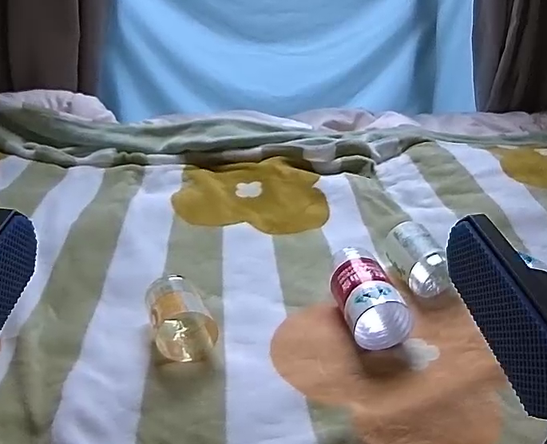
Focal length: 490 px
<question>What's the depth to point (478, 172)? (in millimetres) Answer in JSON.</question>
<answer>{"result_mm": 804}</answer>
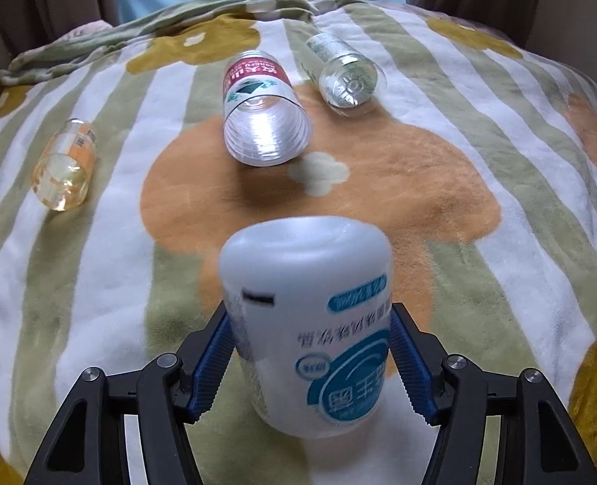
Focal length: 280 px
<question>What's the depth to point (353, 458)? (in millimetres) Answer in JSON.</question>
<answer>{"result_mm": 94}</answer>
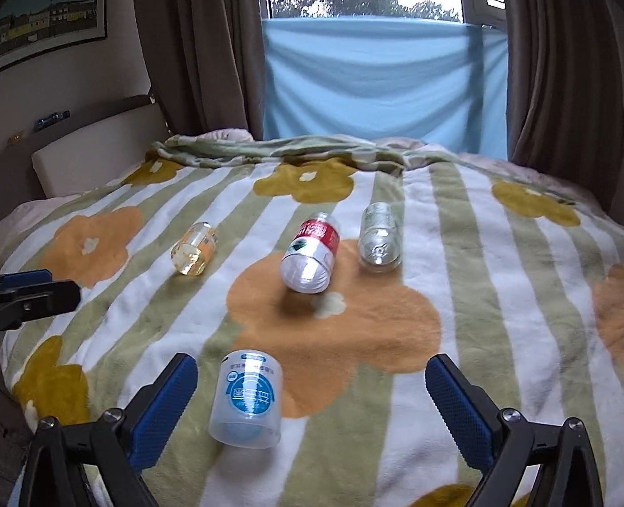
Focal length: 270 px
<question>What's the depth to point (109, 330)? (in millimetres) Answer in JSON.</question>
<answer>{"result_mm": 292}</answer>
